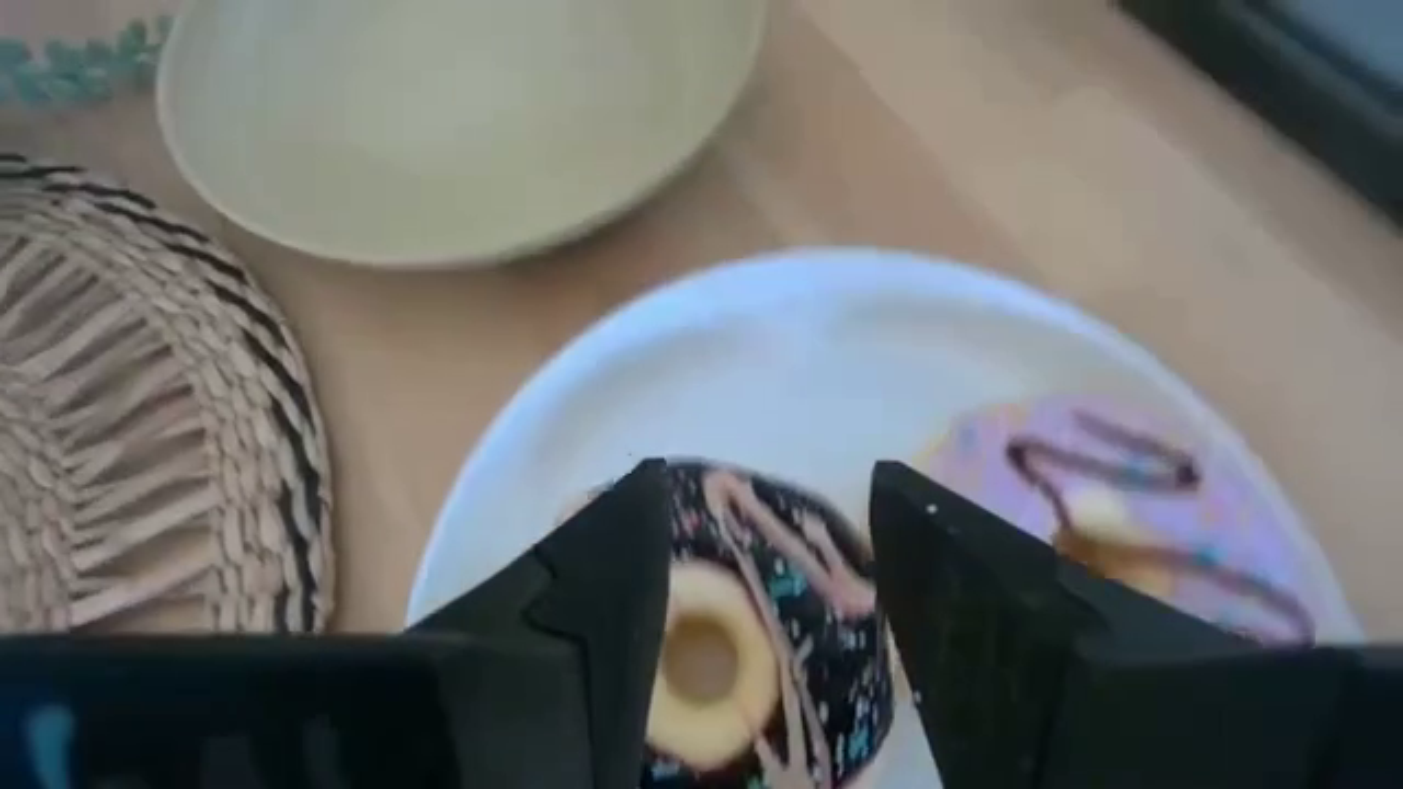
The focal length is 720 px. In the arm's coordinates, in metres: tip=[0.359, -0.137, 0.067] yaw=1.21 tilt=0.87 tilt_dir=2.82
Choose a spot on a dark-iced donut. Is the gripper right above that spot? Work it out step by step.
Dark-iced donut: pixel (735, 592)
Going straight down, the gripper lands at: (759, 580)
Gap right in the image: about -0.005 m
Gap up in the image: about -0.002 m
Image right, in the arm's axes = (cos(yaw), sin(yaw)) = (cos(1.21), sin(1.21)) = (0.353, 0.936)
Image up, in the arm's axes = (-sin(yaw), cos(yaw)) = (-0.936, 0.353)
Move = gap right * image right + gap up * image up = -0.005 * (0.353, 0.936) + (-0.002) * (-0.936, 0.353) = (0.000, -0.005) m
New position = tip + move = (0.359, -0.137) + (0.000, -0.005) = (0.359, -0.142) m
Length of the move = sqrt(0.000^2 + (-0.005)^2) = 0.005 m
Lined up (within 0.02 m)? 0.005 < 0.02, so yes
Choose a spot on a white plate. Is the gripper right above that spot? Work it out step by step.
White plate: pixel (877, 353)
Going straight down, the gripper lands at: (759, 580)
Gap right in the image: about 0.035 m
Gap up in the image: about 0.067 m
Image right, in the arm's axes = (cos(yaw), sin(yaw)) = (cos(1.21), sin(1.21)) = (0.353, 0.936)
Image up, in the arm's axes = (-sin(yaw), cos(yaw)) = (-0.936, 0.353)
Move = gap right * image right + gap up * image up = 0.035 * (0.353, 0.936) + 0.067 * (-0.936, 0.353) = (-0.050, 0.056) m
New position = tip + move = (0.359, -0.137) + (-0.050, 0.056) = (0.309, -0.081) m
Length of the move = sqrt((-0.050)^2 + 0.056^2) = 0.075 m
Lined up (within 0.02 m)? 0.075 >= 0.02, so no
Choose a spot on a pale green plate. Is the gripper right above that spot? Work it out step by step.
Pale green plate: pixel (441, 110)
Going straight down, the gripper lands at: (759, 580)
Gap right in the image: about -0.102 m
Gap up in the image: about 0.167 m
Image right, in the arm's axes = (cos(yaw), sin(yaw)) = (cos(1.21), sin(1.21)) = (0.353, 0.936)
Image up, in the arm's axes = (-sin(yaw), cos(yaw)) = (-0.936, 0.353)
Move = gap right * image right + gap up * image up = -0.102 * (0.353, 0.936) + 0.167 * (-0.936, 0.353) = (-0.192, -0.037) m
New position = tip + move = (0.359, -0.137) + (-0.192, -0.037) = (0.167, -0.174) m
Length of the move = sqrt((-0.192)^2 + (-0.037)^2) = 0.196 m
Lined up (within 0.02 m)? 0.196 >= 0.02, so no
